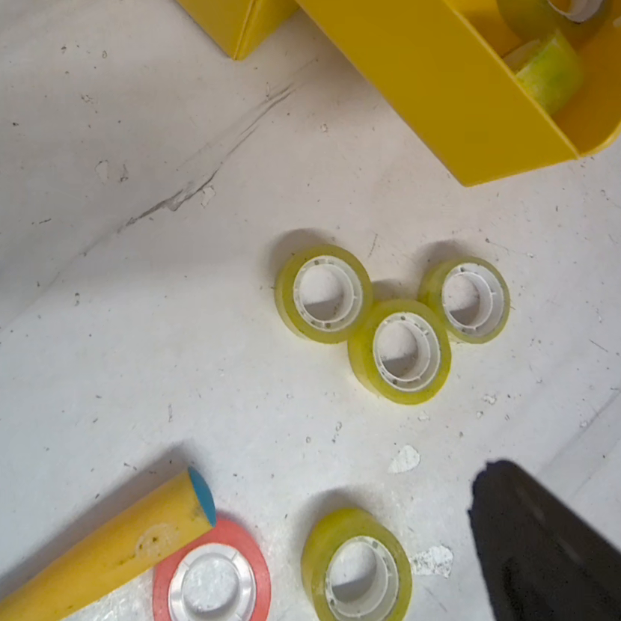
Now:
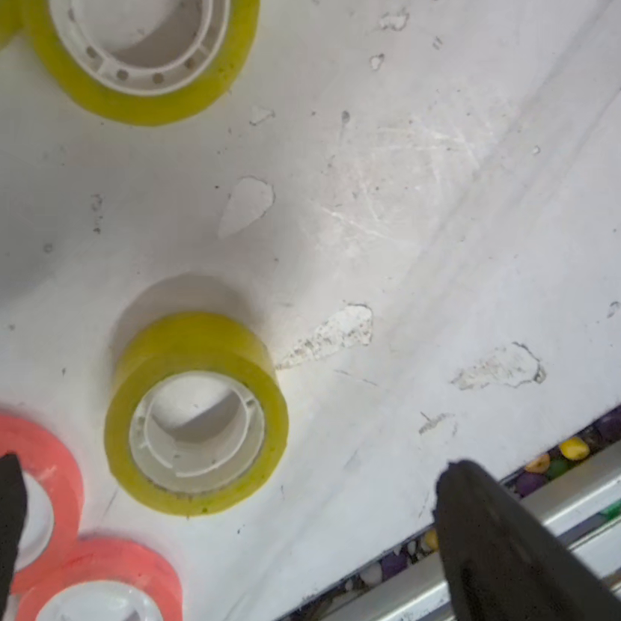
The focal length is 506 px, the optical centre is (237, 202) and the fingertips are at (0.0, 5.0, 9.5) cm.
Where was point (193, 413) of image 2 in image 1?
[342, 580]
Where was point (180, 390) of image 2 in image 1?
[346, 558]
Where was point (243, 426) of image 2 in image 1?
[380, 593]
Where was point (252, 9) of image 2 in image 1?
[446, 373]
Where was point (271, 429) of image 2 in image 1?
[400, 598]
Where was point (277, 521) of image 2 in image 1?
out of view
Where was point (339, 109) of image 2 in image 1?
[458, 430]
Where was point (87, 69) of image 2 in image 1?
[376, 366]
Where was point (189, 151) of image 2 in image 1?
[387, 420]
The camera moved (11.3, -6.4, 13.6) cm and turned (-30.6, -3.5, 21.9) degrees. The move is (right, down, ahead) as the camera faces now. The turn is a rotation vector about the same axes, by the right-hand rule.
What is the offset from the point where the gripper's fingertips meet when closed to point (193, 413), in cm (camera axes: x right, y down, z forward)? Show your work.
In image 1: (342, 580)
Lens distortion: small
With the camera's turn undone = (342, 580) rotated by (30.6, 3.5, -21.9) degrees = (419, 208)
Shift in x = 419 - 193 = 226 px
Pixels from centre = 419 - 237 = 182 px
Depth = (focal length · move right - pixels from centre · move ahead) / shift = (506 · 11.3 - 182 · 13.6) / 226 = (5717.8 - 2475.2) / 226 = 3242.6 / 226 = 14.3 cm
Right of the camera ≈ -1.2 cm
Down from the camera ≈ 5.6 cm
From the fingertips = (right, down, depth) - fingertips = (-1.2, 5.6, 14.3) - (0.0, 5.0, 9.5) = (-1.2, 0.6, 4.8) cm
Between the fingers? no
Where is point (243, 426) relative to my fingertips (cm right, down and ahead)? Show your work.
In image 1: (380, 593)
Lens distortion: small, but non-square pixels can throw off triangulation
Depth ≈ 14.2 cm
Right of the camera ≈ 0.2 cm
Down from the camera ≈ 5.9 cm
From the fingertips = (right, down, depth) - fingertips = (0.2, 5.9, 14.2) - (0.0, 5.0, 9.5) = (0.2, 0.9, 4.7) cm
Between the fingers? no
